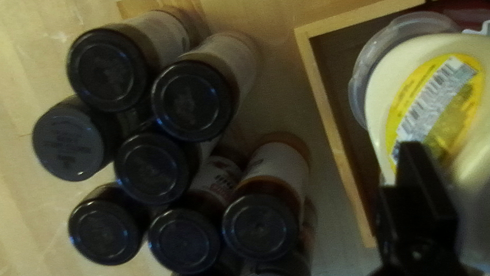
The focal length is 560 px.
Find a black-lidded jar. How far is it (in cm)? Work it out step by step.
Position in the image: (108, 222)
Endpoints: (78, 204), (138, 250)
Size in the image = √((138 - 78)² + (250 - 204)²) = 76 px
Physical size ≈ 4.3 cm
Distance from the camera = focal length × physical size / size in the image = 560 × 4.3 / 76 = 31.7 cm
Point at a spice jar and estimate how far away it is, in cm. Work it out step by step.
Position in the image: (265, 212)
Endpoints: (236, 190), (303, 202)
Size in the image = √((303 - 236)² + (202 - 190)²) = 68 px
Physical size ≈ 3.9 cm
Distance from the camera = focal length × physical size / size in the image = 560 × 3.9 / 68 = 32.1 cm
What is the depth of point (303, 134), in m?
0.407
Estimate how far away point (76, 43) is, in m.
0.287
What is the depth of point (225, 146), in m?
0.414
